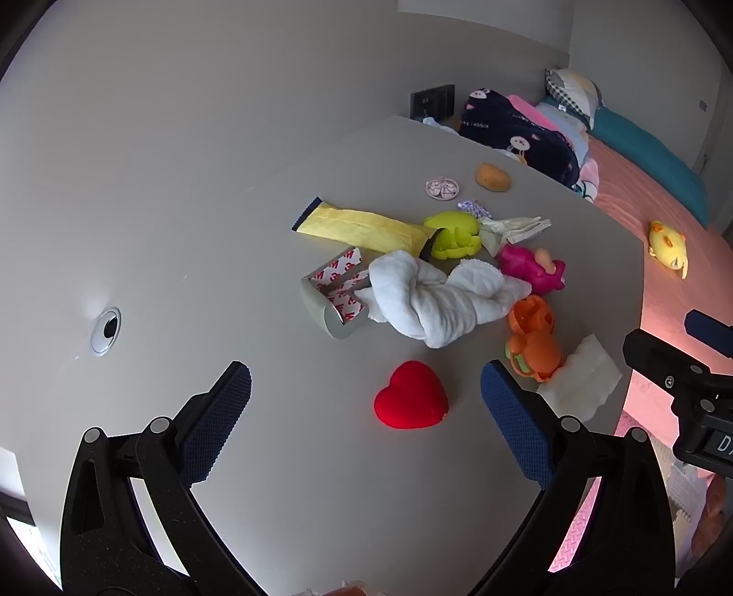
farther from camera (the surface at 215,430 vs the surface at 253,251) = the surface at 253,251
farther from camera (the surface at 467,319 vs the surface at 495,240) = the surface at 495,240
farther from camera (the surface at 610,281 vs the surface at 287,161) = the surface at 287,161
